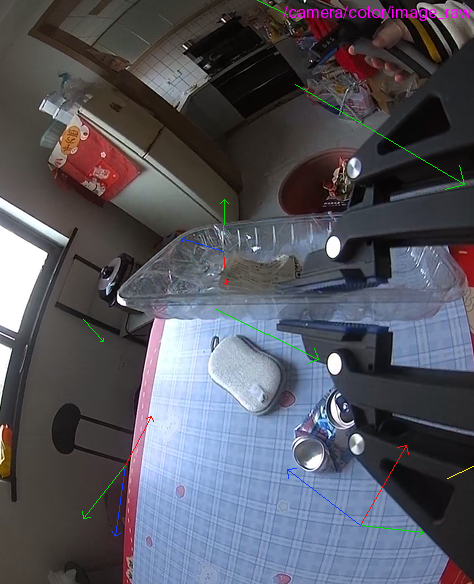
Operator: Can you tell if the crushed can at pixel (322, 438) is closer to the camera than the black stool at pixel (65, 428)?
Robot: Yes.
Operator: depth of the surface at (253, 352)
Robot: 40.0 cm.
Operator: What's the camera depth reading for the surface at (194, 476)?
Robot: 36.7 cm.
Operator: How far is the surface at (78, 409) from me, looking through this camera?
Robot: 86.1 cm.
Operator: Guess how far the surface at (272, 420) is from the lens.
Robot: 34.4 cm.
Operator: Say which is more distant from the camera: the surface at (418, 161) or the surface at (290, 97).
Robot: The surface at (290, 97).
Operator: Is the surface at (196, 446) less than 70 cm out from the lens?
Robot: Yes.
